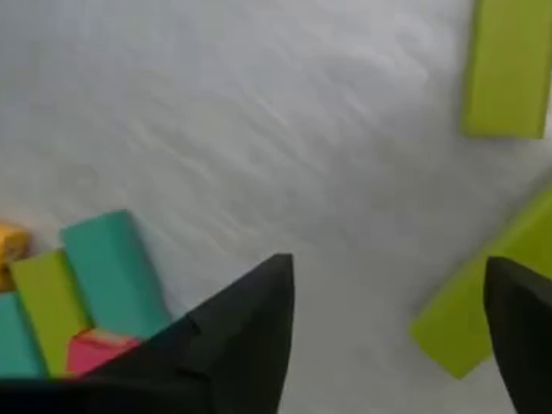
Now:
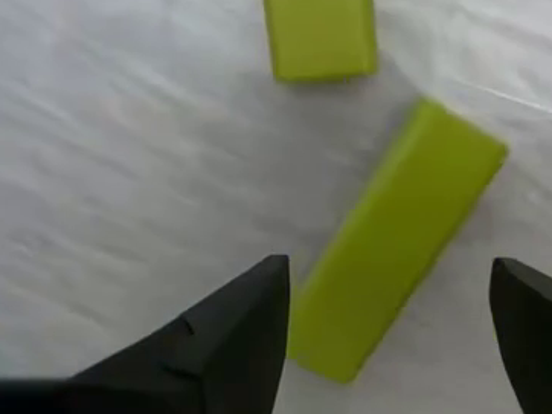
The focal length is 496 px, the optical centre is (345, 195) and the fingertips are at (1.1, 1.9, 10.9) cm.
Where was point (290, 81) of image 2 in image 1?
[473, 133]
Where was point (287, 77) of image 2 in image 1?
[471, 130]
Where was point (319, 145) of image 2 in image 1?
[475, 185]
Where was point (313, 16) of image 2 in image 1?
[504, 88]
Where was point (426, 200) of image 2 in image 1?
out of view
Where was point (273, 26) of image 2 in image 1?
[471, 90]
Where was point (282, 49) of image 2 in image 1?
[474, 108]
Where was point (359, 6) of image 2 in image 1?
[541, 87]
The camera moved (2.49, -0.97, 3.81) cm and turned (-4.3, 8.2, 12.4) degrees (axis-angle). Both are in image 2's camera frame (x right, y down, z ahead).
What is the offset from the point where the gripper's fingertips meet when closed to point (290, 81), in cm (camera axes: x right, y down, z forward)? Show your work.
In image 1: (473, 133)
Lens distortion: small
Without the rotation = (473, 133) rotated by (4.3, -8.2, -12.4) degrees = (381, 79)
Parallax in x = 381 - 290 = 91 px
Pixels from centre = 381 - 345 = 36 px
Depth = (focal length · move right - pixels from centre · move ahead) / parallax = (496 · 2.49 - 36 · 3.81) / 91 = (1235.04 - 137.16) / 91 = 1097.88 / 91 = 12.1 cm
Right of the camera = (x - centre x) · depth / focal length = (290 - 345) · 12.1 / 496 = -1.3 cm
Down from the camera = (y - centre y) · depth / focal length = (81 - 195) · 12.1 / 496 = -2.8 cm
From the fingertips = (right, down, depth) - fingertips = (-1.3, -2.8, 12.1) - (1.1, 1.9, 10.9) = (-2.4, -4.7, 1.2) cm
Would closing now pinch that exact spot? no
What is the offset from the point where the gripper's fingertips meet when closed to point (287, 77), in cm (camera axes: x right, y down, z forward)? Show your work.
In image 1: (471, 130)
Lens distortion: small
Without the rotation = (471, 130) rotated by (4.3, -8.2, -12.4) degrees = (379, 76)
Parallax in x = 379 - 287 = 92 px
Pixels from centre = 379 - 345 = 34 px
Depth = (focal length · move right - pixels from centre · move ahead) / parallax = (496 · 2.49 - 34 · 3.81) / 92 = (1235.04 - 129.54) / 92 = 1105.5 / 92 = 12.0 cm
Right of the camera = (x - centre x) · depth / focal length = (287 - 345) · 12.0 / 496 = -1.4 cm
Down from the camera = (y - centre y) · depth / focal length = (77 - 195) · 12.0 / 496 = -2.9 cm
From the fingertips = (right, down, depth) - fingertips = (-1.4, -2.9, 12.0) - (1.1, 1.9, 10.9) = (-2.5, -4.8, 1.1) cm
Would closing now pinch that exact spot? no
